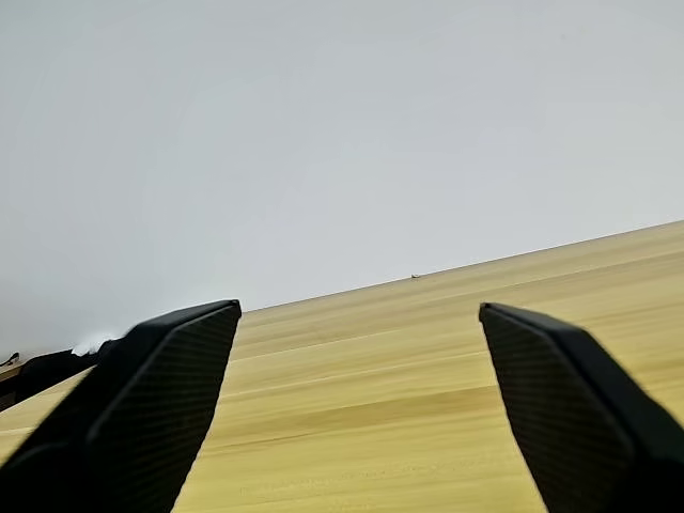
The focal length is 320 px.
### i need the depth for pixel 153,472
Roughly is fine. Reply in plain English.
Pixel 153,472 sits about 6 cm away.

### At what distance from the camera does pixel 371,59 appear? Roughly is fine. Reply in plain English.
66 cm from the camera.

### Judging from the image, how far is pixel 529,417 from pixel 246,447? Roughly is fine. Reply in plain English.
Somewhere around 27 cm.

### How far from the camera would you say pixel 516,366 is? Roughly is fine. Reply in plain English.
It's 8 cm away.

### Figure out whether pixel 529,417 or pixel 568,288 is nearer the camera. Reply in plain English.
pixel 529,417

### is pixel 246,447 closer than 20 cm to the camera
No

